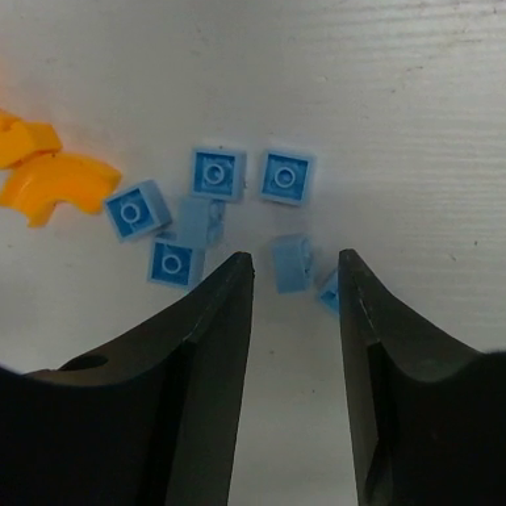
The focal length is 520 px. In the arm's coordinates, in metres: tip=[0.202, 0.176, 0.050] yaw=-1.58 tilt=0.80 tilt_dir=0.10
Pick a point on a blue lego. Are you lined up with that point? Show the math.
Blue lego: pixel (139, 210)
Where the gripper would land if lowered straight down: (306, 245)
Error right in the picture: about -0.054 m
Error up in the picture: about 0.013 m
Picture right, in the arm's axes = (cos(yaw), sin(yaw)) = (cos(-1.58), sin(-1.58)) = (-0.009, -1.000)
Picture up, in the arm's axes = (-sin(yaw), cos(yaw)) = (1.000, -0.009)
Move = error right * picture right + error up * picture up = -0.054 * (-0.009, -1.000) + 0.013 * (1.000, -0.009) = (0.013, 0.054) m
New position = tip + move = (0.202, 0.176) + (0.013, 0.054) = (0.215, 0.230) m
Distance to move = sqrt(0.013^2 + 0.054^2) = 0.056 m
Lined up (within 0.02 m)? 0.056 >= 0.02, so no
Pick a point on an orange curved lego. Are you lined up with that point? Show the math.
Orange curved lego: pixel (51, 178)
Where the gripper would land if lowered straight down: (306, 245)
Error right in the picture: about -0.086 m
Error up in the picture: about 0.024 m
Picture right, in the arm's axes = (cos(yaw), sin(yaw)) = (cos(-1.58), sin(-1.58)) = (-0.009, -1.000)
Picture up, in the arm's axes = (-sin(yaw), cos(yaw)) = (1.000, -0.009)
Move = error right * picture right + error up * picture up = -0.086 * (-0.009, -1.000) + 0.024 * (1.000, -0.009) = (0.025, 0.086) m
New position = tip + move = (0.202, 0.176) + (0.025, 0.086) = (0.227, 0.262) m
Distance to move = sqrt(0.025^2 + 0.086^2) = 0.090 m
Lined up (within 0.02 m)? 0.090 >= 0.02, so no
